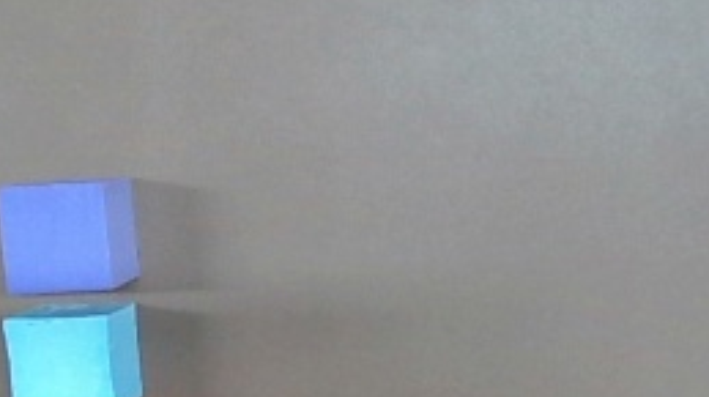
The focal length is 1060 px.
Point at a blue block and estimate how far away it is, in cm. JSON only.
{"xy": [67, 234], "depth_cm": 57.8}
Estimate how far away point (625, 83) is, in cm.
60.9
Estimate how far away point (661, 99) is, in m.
0.609
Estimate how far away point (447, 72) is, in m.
0.612
